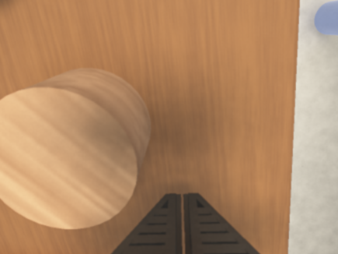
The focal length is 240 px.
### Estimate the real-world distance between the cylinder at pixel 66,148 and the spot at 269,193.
~0.094m

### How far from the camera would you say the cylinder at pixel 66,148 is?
~0.077m

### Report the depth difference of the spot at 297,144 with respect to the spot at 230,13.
~0.722m

